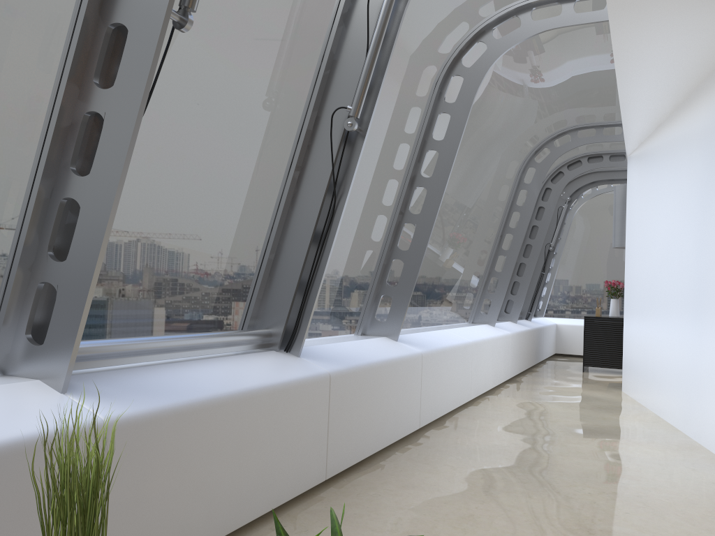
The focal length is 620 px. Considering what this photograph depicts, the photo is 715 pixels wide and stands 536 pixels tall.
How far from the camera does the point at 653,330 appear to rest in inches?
246

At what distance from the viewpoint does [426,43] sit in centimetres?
432

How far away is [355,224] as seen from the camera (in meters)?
4.28

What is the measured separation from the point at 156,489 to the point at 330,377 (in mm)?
1329

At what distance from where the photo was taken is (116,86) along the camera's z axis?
6.56ft

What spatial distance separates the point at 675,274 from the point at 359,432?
3549 millimetres

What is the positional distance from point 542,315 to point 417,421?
846 cm

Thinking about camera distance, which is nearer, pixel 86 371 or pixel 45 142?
pixel 45 142

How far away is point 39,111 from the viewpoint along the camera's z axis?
201 cm

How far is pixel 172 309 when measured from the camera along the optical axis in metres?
2.88

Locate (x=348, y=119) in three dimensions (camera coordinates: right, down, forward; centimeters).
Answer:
(-5, -78, 325)

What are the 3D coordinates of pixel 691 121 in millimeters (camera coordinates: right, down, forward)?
(2858, -1257, 5296)

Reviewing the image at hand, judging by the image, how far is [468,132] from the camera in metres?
5.73

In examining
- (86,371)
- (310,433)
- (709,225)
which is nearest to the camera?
(86,371)

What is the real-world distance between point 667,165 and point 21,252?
573cm

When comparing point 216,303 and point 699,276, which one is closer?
point 216,303

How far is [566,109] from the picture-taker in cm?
700

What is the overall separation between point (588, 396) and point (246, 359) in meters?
5.17

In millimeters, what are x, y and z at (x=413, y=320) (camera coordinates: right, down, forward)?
(548, 513, 6031)

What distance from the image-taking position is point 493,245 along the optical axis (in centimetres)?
790

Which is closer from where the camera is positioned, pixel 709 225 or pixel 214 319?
pixel 214 319

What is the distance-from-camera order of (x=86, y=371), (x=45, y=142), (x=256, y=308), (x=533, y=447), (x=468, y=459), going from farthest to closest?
1. (x=533, y=447)
2. (x=468, y=459)
3. (x=256, y=308)
4. (x=86, y=371)
5. (x=45, y=142)

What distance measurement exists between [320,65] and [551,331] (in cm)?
928
